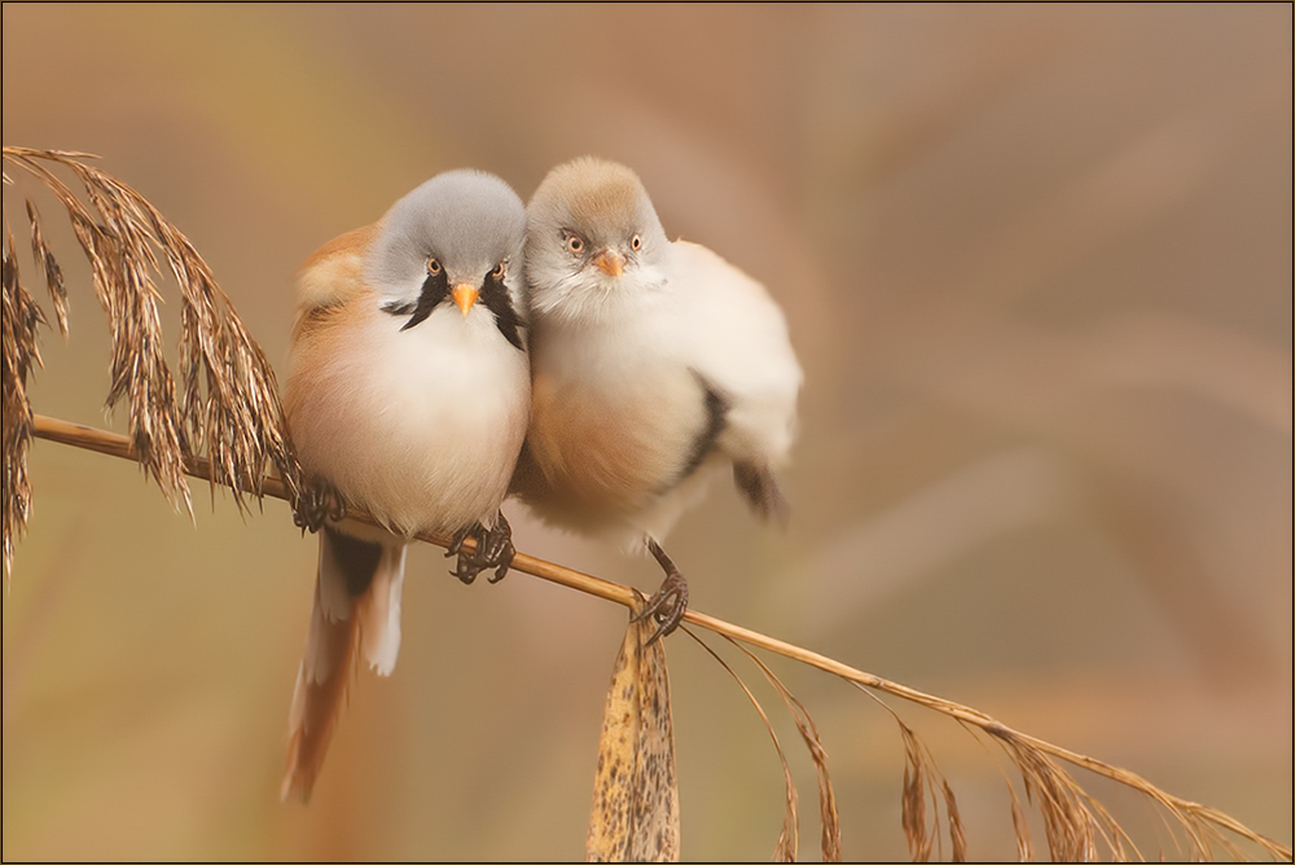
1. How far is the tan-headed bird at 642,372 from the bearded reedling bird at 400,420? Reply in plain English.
I get 5.0 centimetres.
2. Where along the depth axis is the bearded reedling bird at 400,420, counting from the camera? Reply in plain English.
32.8 centimetres, roughly.
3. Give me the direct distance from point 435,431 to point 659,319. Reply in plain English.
It's about 5.3 centimetres.
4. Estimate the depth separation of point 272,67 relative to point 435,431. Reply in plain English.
Looks like 17.7 centimetres.
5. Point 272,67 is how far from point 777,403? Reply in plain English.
22.9 centimetres
